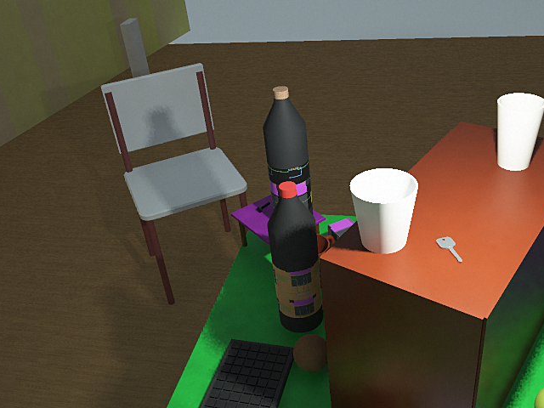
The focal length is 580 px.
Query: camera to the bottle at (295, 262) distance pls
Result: Approx. 103.2 cm
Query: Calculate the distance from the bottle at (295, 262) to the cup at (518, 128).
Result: Approx. 43.3 cm
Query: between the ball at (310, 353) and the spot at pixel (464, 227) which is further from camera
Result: The ball at (310, 353)
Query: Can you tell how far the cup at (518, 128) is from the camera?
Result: Approx. 88.7 cm
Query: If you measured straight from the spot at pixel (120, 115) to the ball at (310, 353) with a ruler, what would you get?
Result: Approx. 166.1 cm
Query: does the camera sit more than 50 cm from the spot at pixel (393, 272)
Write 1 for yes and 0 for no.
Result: 1
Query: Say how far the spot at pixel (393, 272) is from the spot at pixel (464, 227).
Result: Approx. 14.5 cm
